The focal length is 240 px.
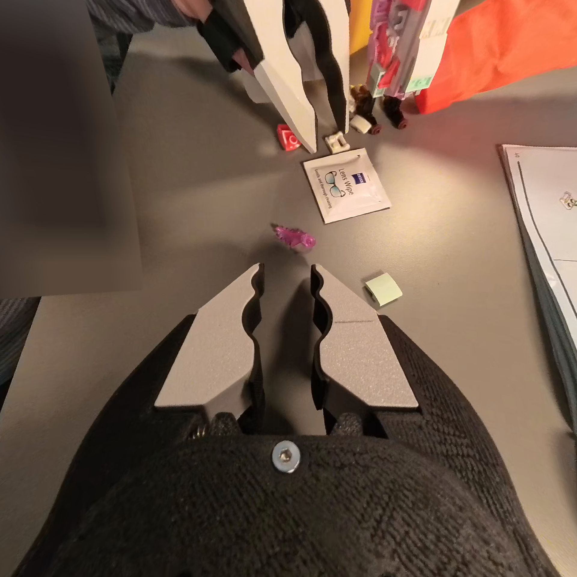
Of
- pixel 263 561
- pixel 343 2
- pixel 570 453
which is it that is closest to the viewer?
pixel 263 561

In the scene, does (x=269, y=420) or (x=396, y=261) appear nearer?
(x=269, y=420)

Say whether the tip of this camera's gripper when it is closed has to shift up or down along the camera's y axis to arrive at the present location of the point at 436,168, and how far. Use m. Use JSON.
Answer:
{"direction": "up", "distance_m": 0.077}

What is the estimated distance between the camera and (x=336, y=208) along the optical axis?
0.569 ft

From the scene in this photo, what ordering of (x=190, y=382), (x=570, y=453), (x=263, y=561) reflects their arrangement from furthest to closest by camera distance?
(x=570, y=453)
(x=190, y=382)
(x=263, y=561)

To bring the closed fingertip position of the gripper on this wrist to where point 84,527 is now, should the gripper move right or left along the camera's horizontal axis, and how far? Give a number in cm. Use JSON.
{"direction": "left", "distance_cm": 3.5}

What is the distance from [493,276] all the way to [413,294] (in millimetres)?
53

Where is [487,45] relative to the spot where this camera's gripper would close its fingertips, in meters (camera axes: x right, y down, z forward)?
(0.132, -0.147, 0.007)

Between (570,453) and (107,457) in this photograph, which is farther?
(570,453)

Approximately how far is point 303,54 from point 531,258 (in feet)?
0.70

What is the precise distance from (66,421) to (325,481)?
6.37 inches

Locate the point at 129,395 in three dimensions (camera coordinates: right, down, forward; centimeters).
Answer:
(-4.4, 2.9, 6.6)

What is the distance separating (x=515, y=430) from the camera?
0.13 meters

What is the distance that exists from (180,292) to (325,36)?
0.628 feet

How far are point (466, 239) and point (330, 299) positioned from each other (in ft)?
0.41

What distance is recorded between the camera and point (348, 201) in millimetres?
174

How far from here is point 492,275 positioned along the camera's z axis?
15.5cm

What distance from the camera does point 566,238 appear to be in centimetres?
15.8

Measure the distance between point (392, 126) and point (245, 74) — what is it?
0.396 ft

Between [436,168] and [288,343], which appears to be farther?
[436,168]

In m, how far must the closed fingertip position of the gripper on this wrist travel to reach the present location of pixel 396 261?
0.07

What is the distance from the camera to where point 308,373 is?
0.459 feet

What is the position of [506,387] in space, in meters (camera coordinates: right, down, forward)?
(0.121, 0.055, 0.134)

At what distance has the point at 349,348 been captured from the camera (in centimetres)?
8.0

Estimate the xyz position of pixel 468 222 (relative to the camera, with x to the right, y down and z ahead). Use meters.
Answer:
(0.125, -0.046, 0.168)

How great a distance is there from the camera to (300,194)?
0.18m

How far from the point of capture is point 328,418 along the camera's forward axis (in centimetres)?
13.1
